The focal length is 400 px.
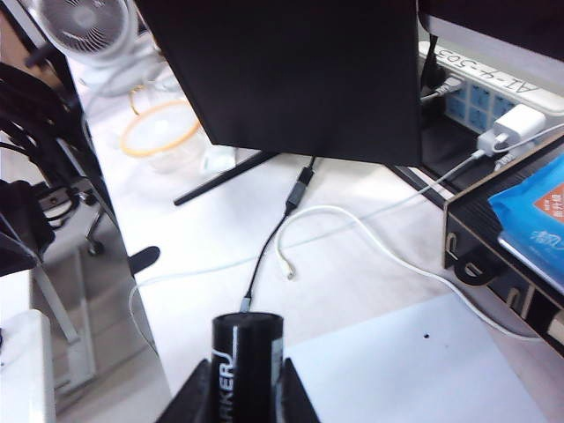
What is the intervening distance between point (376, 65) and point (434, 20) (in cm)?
7.7

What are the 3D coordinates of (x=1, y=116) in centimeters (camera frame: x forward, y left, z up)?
(137.8, 98.2, 32.1)

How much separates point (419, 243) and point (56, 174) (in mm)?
1434

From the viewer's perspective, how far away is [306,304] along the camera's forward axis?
50.5cm

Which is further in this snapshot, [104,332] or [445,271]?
[104,332]

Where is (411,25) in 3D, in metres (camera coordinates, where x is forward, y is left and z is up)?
(0.396, -0.122, 0.181)

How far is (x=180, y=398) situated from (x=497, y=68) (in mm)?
623

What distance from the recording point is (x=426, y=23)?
15.61 inches

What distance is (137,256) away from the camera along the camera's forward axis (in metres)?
0.64

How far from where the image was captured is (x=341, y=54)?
45.1 cm

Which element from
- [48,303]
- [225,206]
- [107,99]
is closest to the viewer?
[225,206]

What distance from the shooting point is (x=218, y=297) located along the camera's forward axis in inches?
21.45

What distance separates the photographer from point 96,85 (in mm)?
1026

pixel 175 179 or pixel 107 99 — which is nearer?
pixel 175 179

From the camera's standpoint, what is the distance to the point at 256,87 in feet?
1.80

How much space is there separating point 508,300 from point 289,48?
357 mm

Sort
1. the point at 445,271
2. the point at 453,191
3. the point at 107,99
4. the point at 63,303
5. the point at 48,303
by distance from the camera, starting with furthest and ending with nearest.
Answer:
the point at 63,303, the point at 48,303, the point at 107,99, the point at 453,191, the point at 445,271

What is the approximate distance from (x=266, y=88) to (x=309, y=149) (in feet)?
0.39

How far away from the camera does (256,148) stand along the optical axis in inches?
26.19

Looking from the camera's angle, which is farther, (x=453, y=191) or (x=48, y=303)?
(x=48, y=303)

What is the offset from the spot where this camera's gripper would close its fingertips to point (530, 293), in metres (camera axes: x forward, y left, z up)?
(0.256, -0.222, -0.036)

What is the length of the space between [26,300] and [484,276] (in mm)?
1222

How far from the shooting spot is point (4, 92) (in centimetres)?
143.0

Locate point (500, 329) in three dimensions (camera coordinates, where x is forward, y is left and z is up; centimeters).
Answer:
(42.2, -22.4, -12.5)

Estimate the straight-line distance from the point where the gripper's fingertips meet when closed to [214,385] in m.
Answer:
0.01

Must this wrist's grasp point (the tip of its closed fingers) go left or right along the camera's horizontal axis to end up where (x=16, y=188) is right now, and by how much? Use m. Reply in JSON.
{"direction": "left", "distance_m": 0.203}

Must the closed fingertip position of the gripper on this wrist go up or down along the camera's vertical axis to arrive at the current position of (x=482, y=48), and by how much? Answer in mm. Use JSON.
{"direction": "up", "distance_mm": 177}
